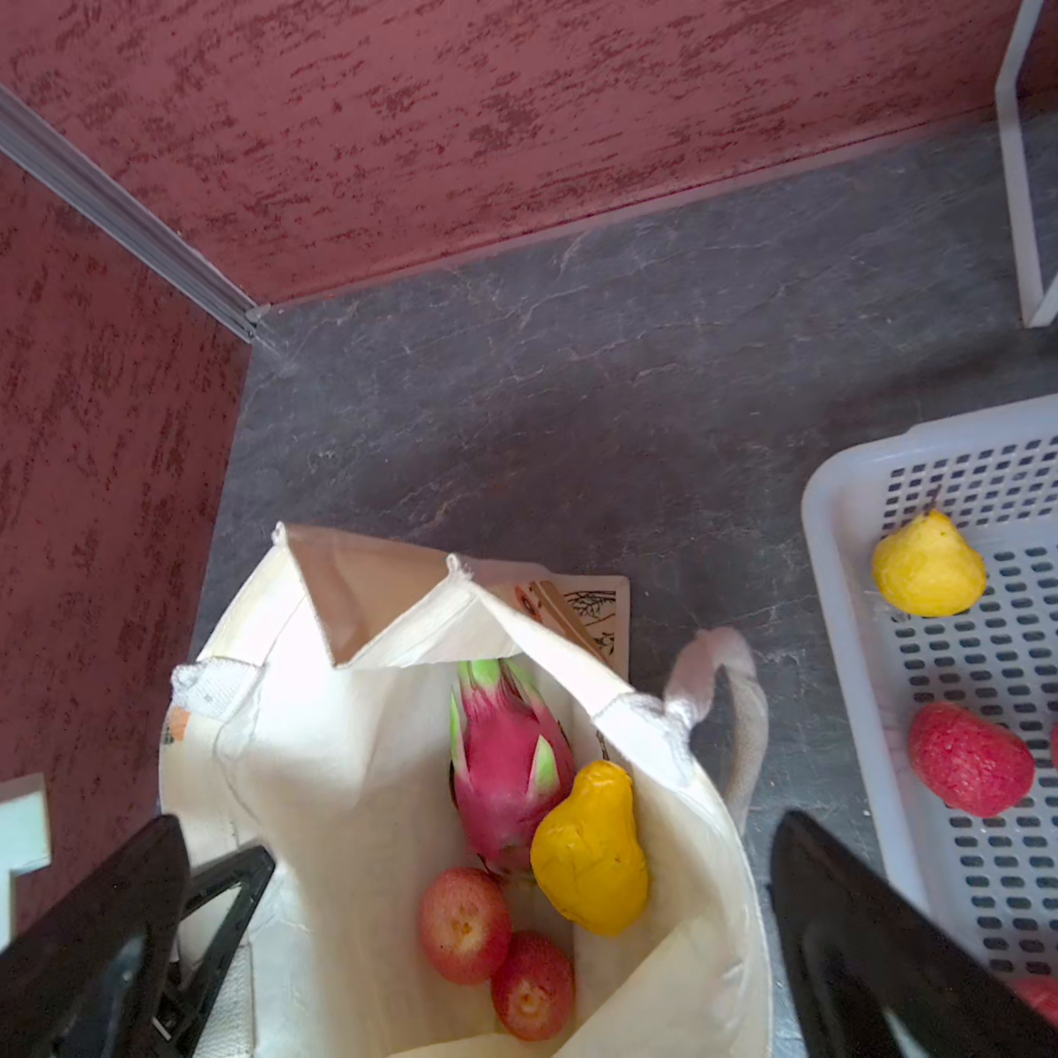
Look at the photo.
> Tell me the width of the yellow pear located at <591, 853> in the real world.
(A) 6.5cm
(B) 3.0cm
A
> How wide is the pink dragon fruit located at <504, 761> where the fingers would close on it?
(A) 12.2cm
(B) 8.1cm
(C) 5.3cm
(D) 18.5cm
B
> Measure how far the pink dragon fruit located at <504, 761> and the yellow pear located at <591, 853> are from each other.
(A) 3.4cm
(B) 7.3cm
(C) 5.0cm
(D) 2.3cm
B
